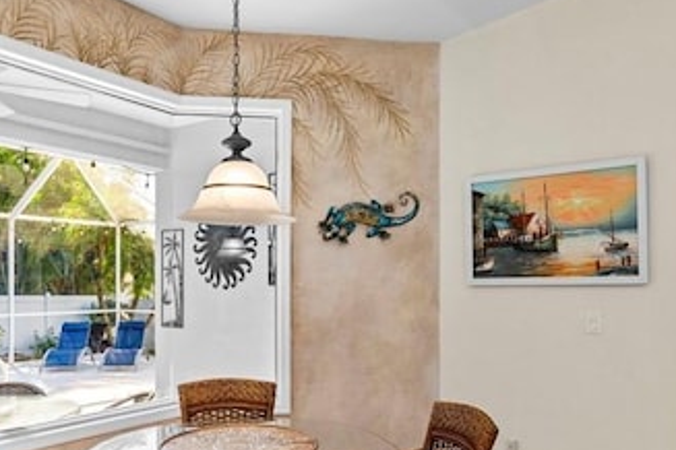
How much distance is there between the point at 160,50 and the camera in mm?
3663

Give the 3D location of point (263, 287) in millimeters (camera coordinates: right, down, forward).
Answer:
(-457, 392, 3843)

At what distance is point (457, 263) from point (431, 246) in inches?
7.8

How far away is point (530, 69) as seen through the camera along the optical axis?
12.5ft

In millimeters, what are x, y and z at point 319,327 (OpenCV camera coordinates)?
(-117, 635, 3853)

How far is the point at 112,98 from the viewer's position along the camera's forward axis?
3.51 m

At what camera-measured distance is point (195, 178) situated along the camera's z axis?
389 centimetres

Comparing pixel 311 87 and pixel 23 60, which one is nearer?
pixel 23 60

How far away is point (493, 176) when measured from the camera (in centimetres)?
387

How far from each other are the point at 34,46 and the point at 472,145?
8.09 ft

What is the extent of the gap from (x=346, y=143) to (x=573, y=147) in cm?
130

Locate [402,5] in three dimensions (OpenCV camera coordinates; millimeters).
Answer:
(344, -1187, 3654)

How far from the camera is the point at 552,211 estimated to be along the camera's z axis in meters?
3.65

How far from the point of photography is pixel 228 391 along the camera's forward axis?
120 inches

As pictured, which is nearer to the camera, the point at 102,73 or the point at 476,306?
the point at 102,73

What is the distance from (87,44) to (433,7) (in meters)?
1.86

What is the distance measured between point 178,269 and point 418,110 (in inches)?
70.5

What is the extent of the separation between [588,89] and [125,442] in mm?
2945

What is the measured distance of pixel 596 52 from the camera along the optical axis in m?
3.58

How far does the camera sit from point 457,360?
3.93 m

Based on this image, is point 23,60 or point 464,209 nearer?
point 23,60
